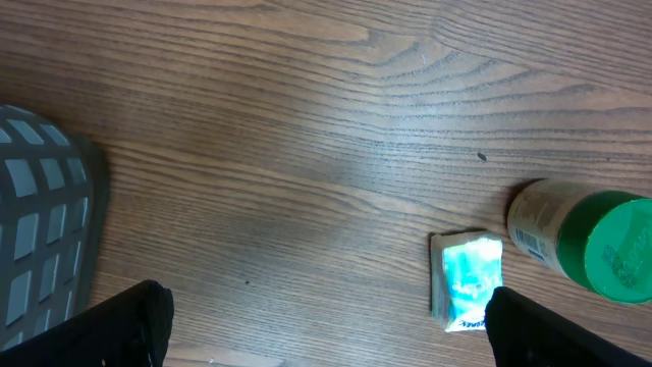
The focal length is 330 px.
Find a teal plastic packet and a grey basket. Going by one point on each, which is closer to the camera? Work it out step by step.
Teal plastic packet: at (465, 253), depth ≈ 24.9 cm
Grey basket: at (46, 177), depth ≈ 17.7 cm
Depths: 17.7 < 24.9
Closer: grey basket
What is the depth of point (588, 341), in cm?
6.4
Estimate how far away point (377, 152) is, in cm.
26.4
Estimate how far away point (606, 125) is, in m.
0.267
